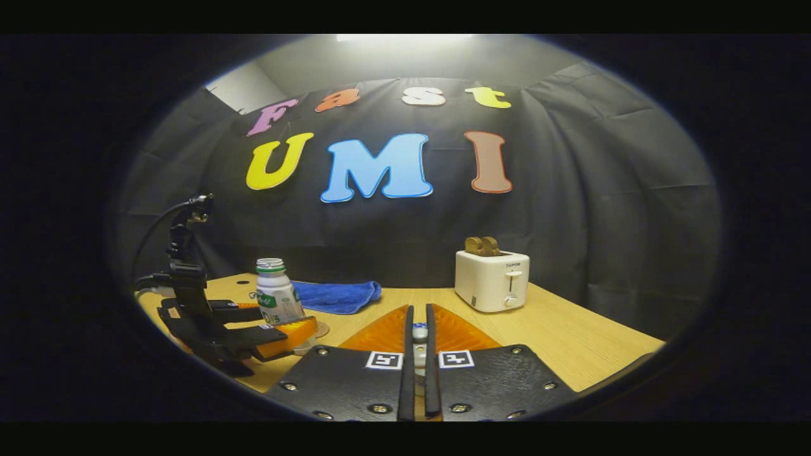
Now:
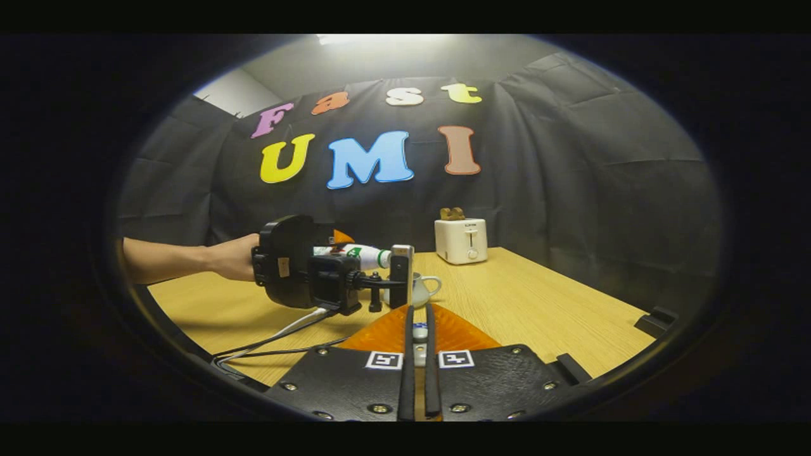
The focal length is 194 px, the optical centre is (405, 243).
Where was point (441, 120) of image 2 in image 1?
[466, 124]
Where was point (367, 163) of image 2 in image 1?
[374, 171]
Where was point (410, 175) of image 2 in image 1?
[428, 190]
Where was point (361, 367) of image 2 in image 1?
on the gripper
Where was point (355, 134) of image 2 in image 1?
[362, 135]
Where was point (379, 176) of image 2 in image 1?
[387, 189]
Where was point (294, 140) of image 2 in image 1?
[289, 140]
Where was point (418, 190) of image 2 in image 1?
[436, 211]
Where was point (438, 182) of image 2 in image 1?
[461, 201]
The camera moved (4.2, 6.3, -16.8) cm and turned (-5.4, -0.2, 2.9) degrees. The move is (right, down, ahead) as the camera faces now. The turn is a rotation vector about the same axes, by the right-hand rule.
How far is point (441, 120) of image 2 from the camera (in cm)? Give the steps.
Match in image 1: (466, 124)
Lens distortion: too large to triangulate
Depth by eye: about 64.2 cm
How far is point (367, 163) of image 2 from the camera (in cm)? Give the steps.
Match in image 1: (374, 171)
Lens distortion: too large to triangulate
Depth by eye: about 69.2 cm
